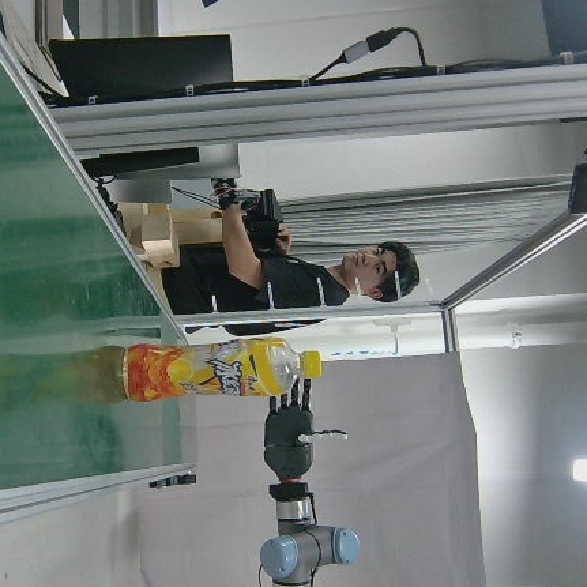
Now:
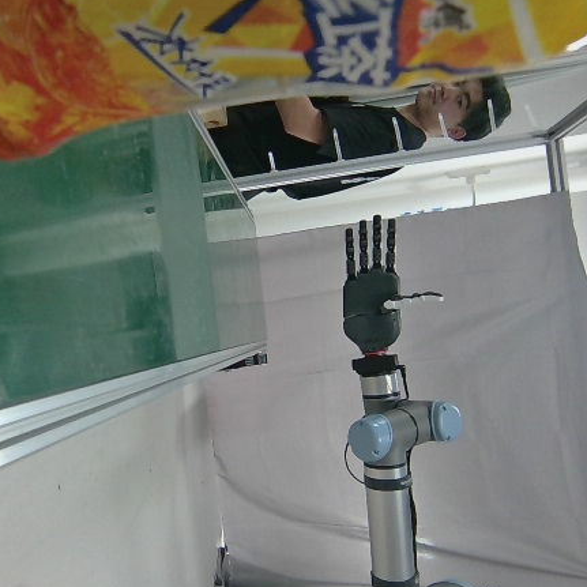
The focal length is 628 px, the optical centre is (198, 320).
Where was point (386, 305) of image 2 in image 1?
[300, 439]
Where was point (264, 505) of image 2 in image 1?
out of view
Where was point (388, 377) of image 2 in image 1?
[300, 503]
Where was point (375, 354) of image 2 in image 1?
[289, 481]
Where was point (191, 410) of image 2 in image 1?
[123, 523]
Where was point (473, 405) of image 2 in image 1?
[377, 535]
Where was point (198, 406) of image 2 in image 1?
[129, 520]
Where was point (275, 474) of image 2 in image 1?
out of view
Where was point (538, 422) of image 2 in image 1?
[433, 555]
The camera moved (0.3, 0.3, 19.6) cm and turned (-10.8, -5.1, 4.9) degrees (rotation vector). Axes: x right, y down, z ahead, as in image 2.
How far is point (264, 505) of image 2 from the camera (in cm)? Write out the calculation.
In image 1: out of view, so can't triangulate
Depth ≈ 171.2 cm
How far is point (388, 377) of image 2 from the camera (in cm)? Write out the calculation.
In image 1: (300, 503)
Lens distortion: small
Corrected for the turn = (300, 503) rotated by (10.8, 5.1, -4.9) degrees = (364, 371)
Shift in x = 364 − 388 = -24 px
Pixels from centre = 364 − 198 = 166 px
Depth = (focal length × move right − pixels from centre × move ahead) / shift = (628 × 0.3 − 166 × 19.6) / (-24) = (188.4 − 3253.6) / (-24) = -3065.2 / (-24) = 127.7 cm
